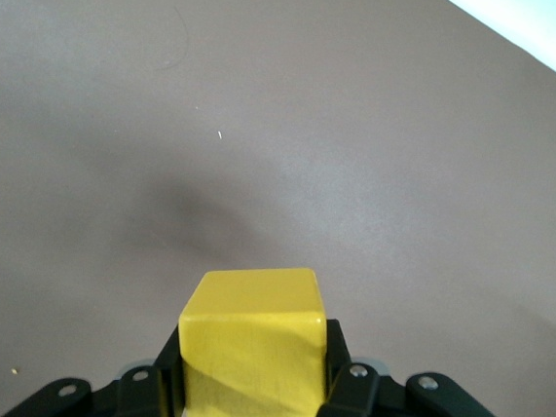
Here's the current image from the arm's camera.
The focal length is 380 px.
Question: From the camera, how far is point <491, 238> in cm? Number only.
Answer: 34.0

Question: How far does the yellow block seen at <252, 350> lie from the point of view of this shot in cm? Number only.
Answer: 12.8

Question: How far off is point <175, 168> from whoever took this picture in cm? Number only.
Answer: 32.6

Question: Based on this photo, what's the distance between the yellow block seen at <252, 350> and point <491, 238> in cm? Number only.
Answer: 29.4

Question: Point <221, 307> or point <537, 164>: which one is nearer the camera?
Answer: point <221, 307>

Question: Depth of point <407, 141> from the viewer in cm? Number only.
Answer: 33.2

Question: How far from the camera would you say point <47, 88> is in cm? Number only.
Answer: 31.8

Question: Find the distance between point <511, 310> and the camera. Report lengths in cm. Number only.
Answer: 34.5

